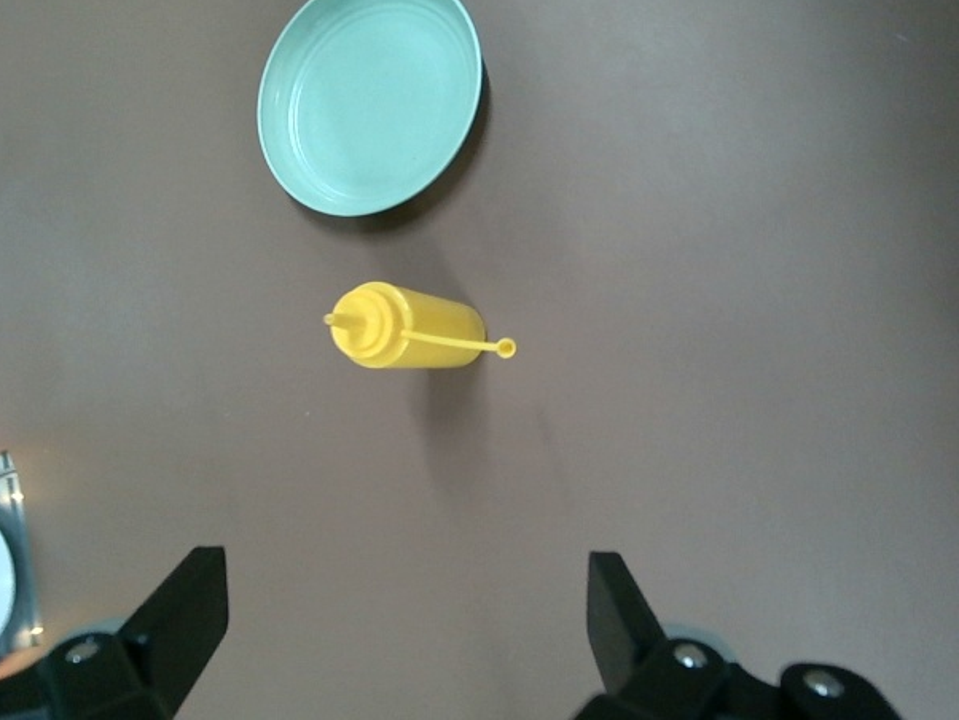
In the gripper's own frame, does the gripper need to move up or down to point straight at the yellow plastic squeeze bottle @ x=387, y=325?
Up

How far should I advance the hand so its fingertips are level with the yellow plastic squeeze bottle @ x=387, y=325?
Around 16.8cm

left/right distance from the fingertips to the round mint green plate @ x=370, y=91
5.4cm left

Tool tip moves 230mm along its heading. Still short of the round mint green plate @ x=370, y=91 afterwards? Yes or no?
Yes

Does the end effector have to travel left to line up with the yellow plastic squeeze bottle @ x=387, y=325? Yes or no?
Yes

